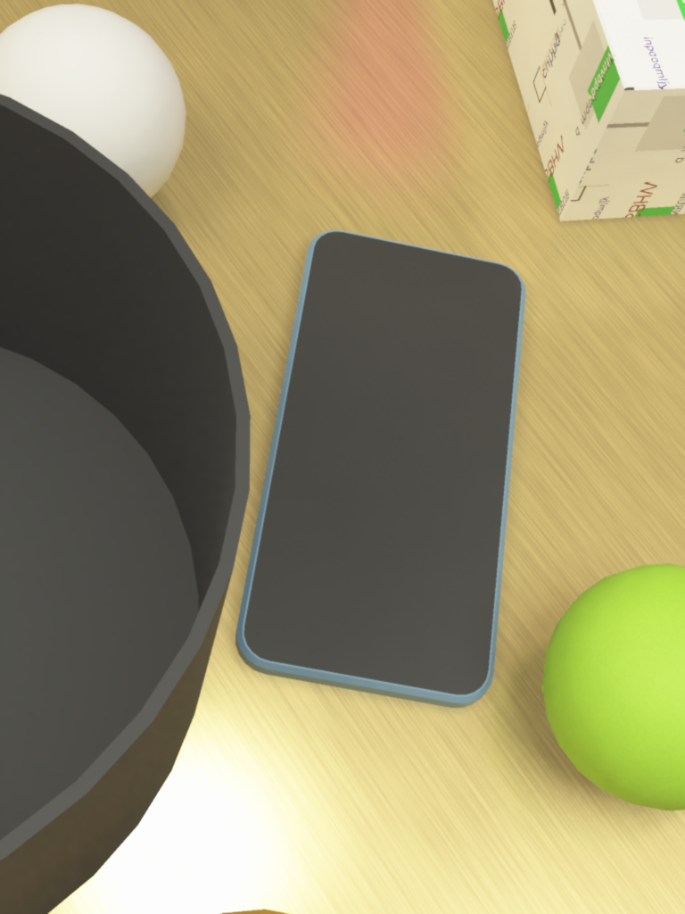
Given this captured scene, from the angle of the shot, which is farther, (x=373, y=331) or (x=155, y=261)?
(x=373, y=331)

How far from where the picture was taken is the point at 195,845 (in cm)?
33.8

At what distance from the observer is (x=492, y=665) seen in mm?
365

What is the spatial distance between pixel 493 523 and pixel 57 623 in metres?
0.13

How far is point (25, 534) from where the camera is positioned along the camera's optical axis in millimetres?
366

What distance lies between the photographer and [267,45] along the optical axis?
1.539ft

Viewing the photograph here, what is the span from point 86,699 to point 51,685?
1.1cm

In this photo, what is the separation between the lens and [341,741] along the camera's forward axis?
1.169 feet

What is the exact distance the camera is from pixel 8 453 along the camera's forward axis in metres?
0.38

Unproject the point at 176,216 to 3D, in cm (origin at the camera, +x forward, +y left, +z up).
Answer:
(42.9, 5.7, 8.2)

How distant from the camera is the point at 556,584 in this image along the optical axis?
0.39 metres

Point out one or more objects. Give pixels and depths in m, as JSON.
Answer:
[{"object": "phone", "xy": [388, 475], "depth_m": 0.387}]

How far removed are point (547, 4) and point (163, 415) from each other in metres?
0.21

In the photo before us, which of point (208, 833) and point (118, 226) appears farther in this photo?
point (208, 833)

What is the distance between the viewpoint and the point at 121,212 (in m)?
0.30

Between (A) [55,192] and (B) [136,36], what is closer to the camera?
(A) [55,192]

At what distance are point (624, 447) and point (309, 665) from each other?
133 millimetres

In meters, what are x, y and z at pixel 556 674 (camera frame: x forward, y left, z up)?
(0.336, -0.057, -0.058)
